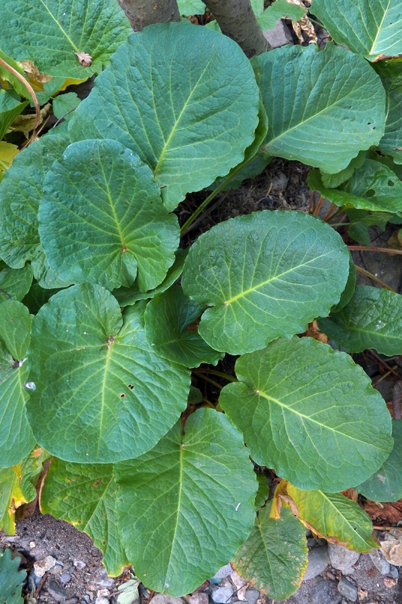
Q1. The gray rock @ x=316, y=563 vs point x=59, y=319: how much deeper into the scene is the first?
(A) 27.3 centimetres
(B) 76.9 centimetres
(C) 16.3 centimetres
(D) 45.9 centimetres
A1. (C)

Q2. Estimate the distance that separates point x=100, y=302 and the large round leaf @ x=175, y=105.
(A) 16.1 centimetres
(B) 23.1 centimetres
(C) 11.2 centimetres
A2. (B)

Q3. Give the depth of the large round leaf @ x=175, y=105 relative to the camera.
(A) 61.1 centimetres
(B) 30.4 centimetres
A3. (A)

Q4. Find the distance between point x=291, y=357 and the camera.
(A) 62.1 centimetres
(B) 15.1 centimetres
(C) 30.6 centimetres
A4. (A)

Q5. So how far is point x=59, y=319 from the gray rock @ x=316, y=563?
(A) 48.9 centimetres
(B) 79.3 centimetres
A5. (A)

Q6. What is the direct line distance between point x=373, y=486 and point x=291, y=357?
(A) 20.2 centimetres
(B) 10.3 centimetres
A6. (A)

